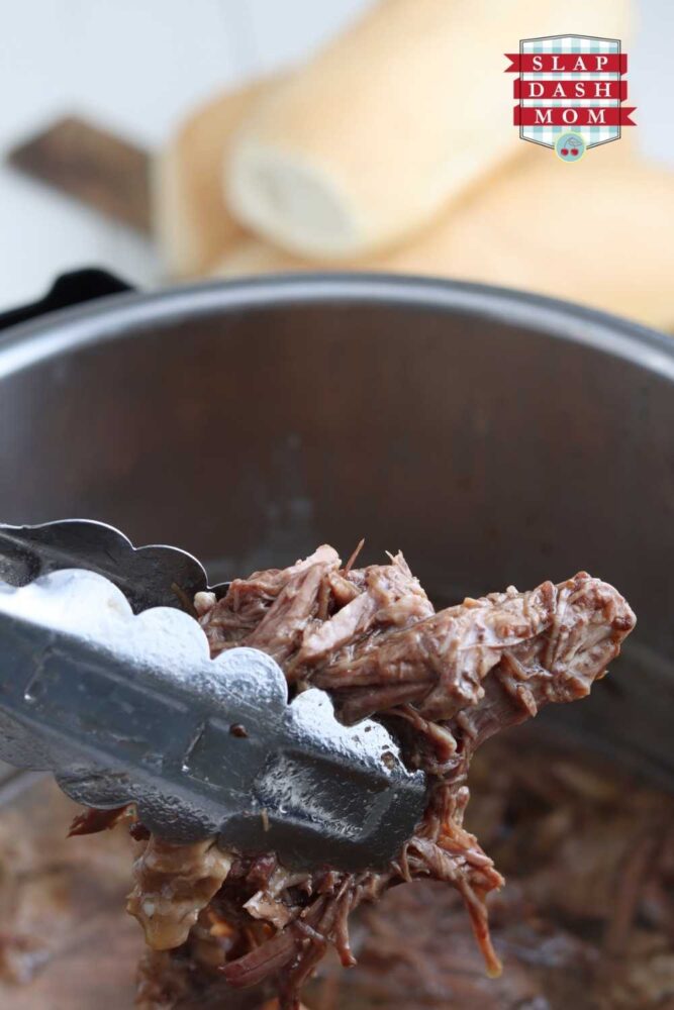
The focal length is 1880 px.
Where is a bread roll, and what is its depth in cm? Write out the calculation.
Location: (197, 185)
Opposite edges: (177, 276), (221, 94)
Apparent span = sqrt((221 - 177)^2 + (276 - 94)^2) = 187 px
Actual span ≈ 7.5 cm
Distance = focal length * actual span / apparent span = 1880 * 7.5 / 187 = 75.4 cm
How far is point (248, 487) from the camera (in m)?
0.561
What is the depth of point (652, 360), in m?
0.507
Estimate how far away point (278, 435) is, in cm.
55.6
